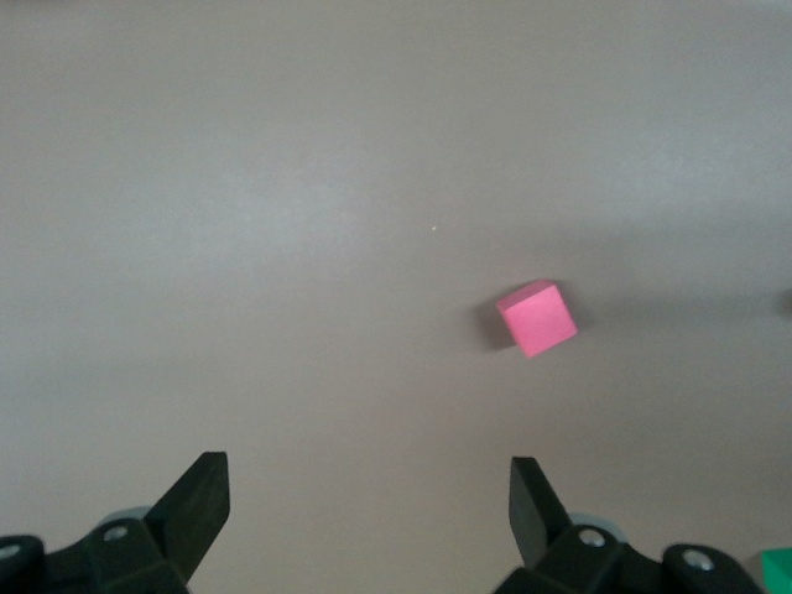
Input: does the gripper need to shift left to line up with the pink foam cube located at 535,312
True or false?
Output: false
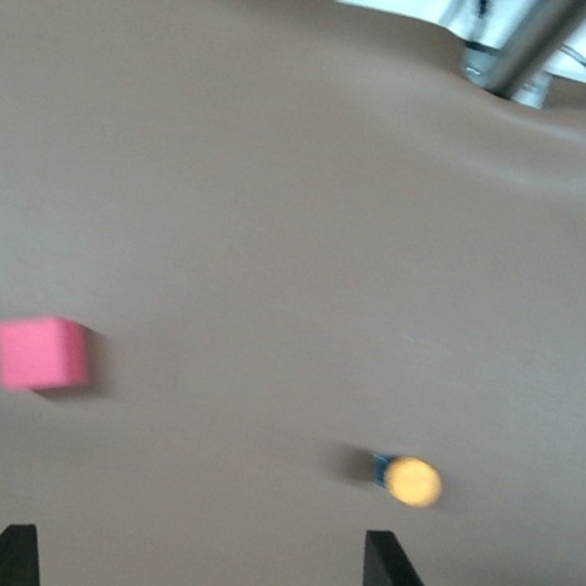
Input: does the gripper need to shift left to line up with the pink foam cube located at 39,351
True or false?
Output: true
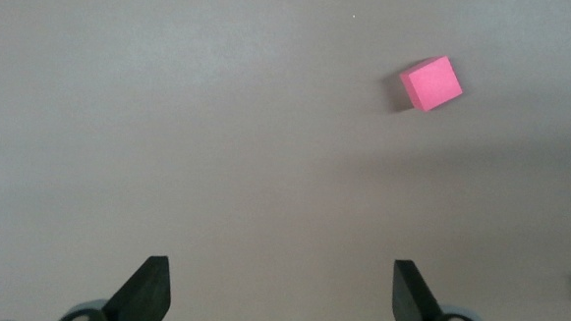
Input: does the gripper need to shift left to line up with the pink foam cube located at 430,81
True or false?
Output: false
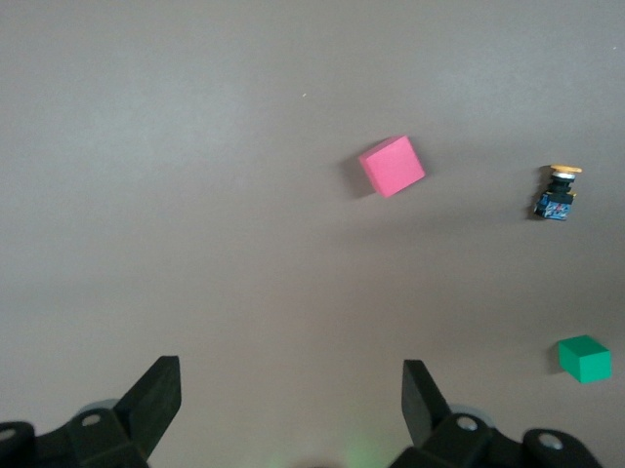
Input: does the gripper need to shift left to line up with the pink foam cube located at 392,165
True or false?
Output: false
